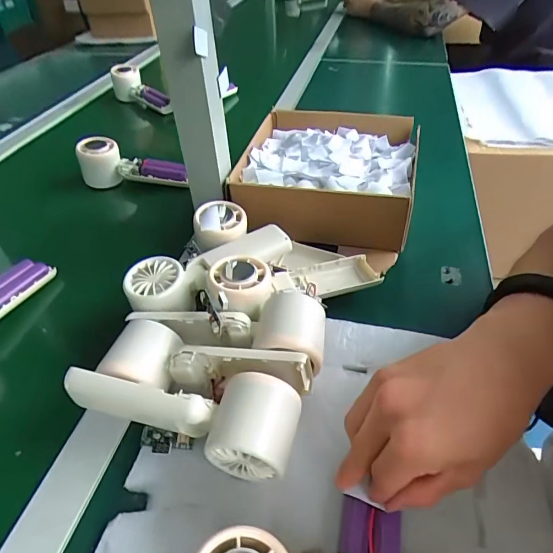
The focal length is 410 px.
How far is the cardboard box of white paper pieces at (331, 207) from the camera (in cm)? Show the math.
Endpoints: (226, 181), (414, 180)
Physical size ≈ 24.6 cm
Size in pixels = √((414 − 226)² + (181 − 180)²) = 188 px
Distance = focal length × physical size ÷ size in pixels = 410 × 24.6 ÷ 188 = 53.6 cm
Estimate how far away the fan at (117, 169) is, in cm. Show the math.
Endpoints: (79, 168), (184, 165)
Physical size ≈ 15.1 cm
Size in pixels = √((184 − 79)² + (168 − 165)²) = 105 px
Distance = focal length × physical size ÷ size in pixels = 410 × 15.1 ÷ 105 = 59.0 cm
